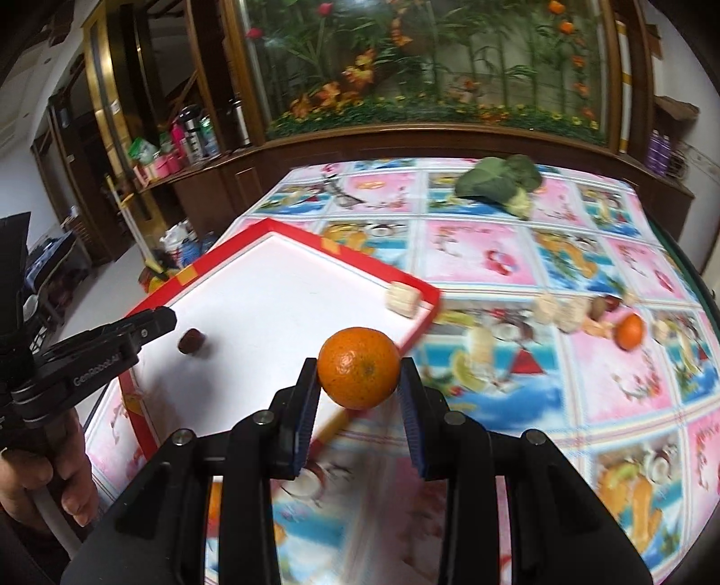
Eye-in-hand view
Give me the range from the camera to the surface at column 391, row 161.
46.8 cm
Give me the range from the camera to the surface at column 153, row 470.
4.6 cm
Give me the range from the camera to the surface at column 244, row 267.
30.6 cm
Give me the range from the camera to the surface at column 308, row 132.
109.0 cm
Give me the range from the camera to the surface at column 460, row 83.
83.3 cm
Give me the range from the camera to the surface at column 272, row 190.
48.9 cm
